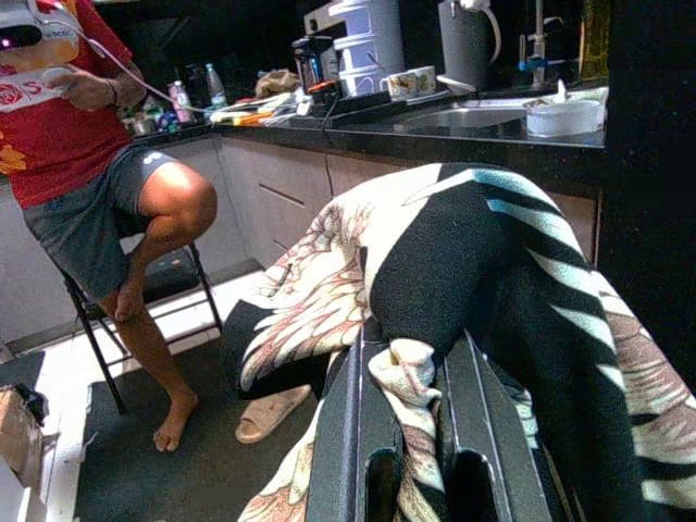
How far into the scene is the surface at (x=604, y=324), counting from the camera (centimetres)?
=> That's 8.6 centimetres.
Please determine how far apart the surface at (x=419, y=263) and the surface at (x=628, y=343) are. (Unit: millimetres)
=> About 67 millimetres apart.
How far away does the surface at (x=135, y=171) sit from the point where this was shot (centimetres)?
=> The depth is 105.3 centimetres.
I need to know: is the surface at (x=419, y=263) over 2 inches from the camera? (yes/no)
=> yes
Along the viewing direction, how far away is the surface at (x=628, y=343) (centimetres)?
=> That's 11.2 centimetres.
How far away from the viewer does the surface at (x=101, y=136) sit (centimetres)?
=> Approximately 107.5 centimetres.
